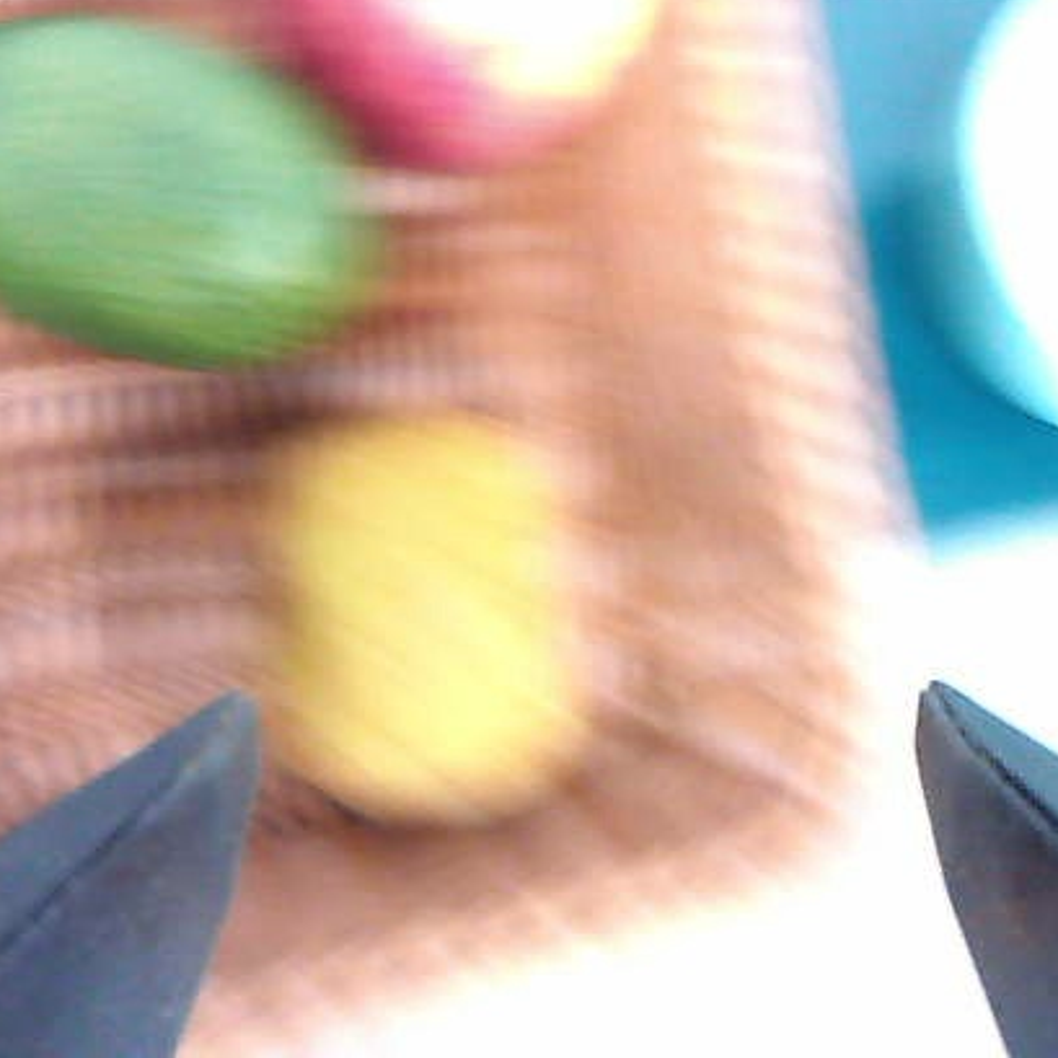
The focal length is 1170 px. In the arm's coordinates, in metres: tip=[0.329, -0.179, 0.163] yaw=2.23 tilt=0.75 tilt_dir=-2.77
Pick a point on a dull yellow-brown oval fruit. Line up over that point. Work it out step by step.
Dull yellow-brown oval fruit: at (425, 684)
Going straight down, the gripper lands at: (473, 778)
Offset right in the image ≈ -0.010 m
Offset up in the image ≈ 0.015 m
Image right, in the arm's axes = (cos(yaw), sin(yaw)) = (cos(2.23), sin(2.23)) = (-0.612, 0.790)
Image up, in the arm's axes = (-sin(yaw), cos(yaw)) = (-0.790, -0.612)
Move = offset right · image right + offset up · image up = -0.010 · (-0.612, 0.790) + 0.015 · (-0.790, -0.612) = (-0.006, -0.017) m
New position = tip + move = (0.329, -0.179) + (-0.006, -0.017) = (0.323, -0.196) m
Distance to move = √((-0.006)² + (-0.017)²) = 0.018 m
Lined up before the move (within 0.02 m)? 0.018 < 0.02, so yes
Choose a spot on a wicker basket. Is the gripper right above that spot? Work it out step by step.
Wicker basket: at (6, 578)
Going straight down, the gripper lands at: (473, 778)
Offset right in the image ≈ -0.085 m
Offset up in the image ≈ 0.038 m
Image right, in the arm's axes = (cos(yaw), sin(yaw)) = (cos(2.23), sin(2.23)) = (-0.612, 0.790)
Image up, in the arm's axes = (-sin(yaw), cos(yaw)) = (-0.790, -0.612)
Move = offset right · image right + offset up · image up = -0.085 · (-0.612, 0.790) + 0.038 · (-0.790, -0.612) = (0.022, -0.090) m
New position = tip + move = (0.329, -0.179) + (0.022, -0.090) = (0.351, -0.269) m
Distance to move = √(0.022² + (-0.090)²) = 0.093 m
Lined up (within 0.02 m)? 0.093 ≥ 0.02, so no
